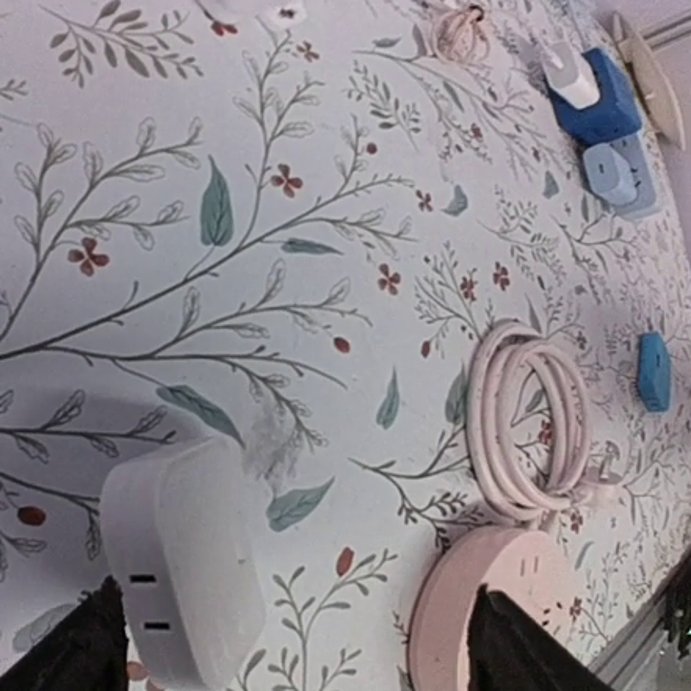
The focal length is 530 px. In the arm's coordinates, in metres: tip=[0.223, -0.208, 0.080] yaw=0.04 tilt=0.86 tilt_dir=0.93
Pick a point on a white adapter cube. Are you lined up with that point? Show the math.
White adapter cube: pixel (184, 569)
Going straight down, the gripper lands at: (209, 581)
Gap right in the picture ≈ -0.009 m
Gap up in the picture ≈ 0.005 m
Picture right, in the arm's axes = (cos(yaw), sin(yaw)) = (cos(0.04), sin(0.04)) = (0.999, 0.040)
Picture up, in the arm's axes = (-sin(yaw), cos(yaw)) = (-0.040, 0.999)
Move = gap right × picture right + gap up × picture up = -0.009 × (0.999, 0.040) + 0.005 × (-0.040, 0.999) = (-0.009, 0.005) m
Goal = tip + move = (0.223, -0.208) + (-0.009, 0.005) = (0.214, -0.203) m
Distance to move = √((-0.009)² + 0.005²) = 0.010 m
Lined up (within 0.02 m)? 0.010 < 0.02, so yes
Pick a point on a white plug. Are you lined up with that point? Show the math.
White plug: pixel (567, 72)
Going straight down, the gripper lands at: (209, 581)
Gap right in the picture ≈ 0.271 m
Gap up in the picture ≈ 0.298 m
Picture right, in the arm's axes = (cos(yaw), sin(yaw)) = (cos(0.04), sin(0.04)) = (0.999, 0.040)
Picture up, in the arm's axes = (-sin(yaw), cos(yaw)) = (-0.040, 0.999)
Move = gap right × picture right + gap up × picture up = 0.271 × (0.999, 0.040) + 0.298 × (-0.040, 0.999) = (0.259, 0.309) m
Goal = tip + move = (0.223, -0.208) + (0.259, 0.309) = (0.482, 0.101) m
Distance to move = √(0.259² + 0.309²) = 0.403 m
Lined up (within 0.02 m)? 0.403 ≥ 0.02, so no
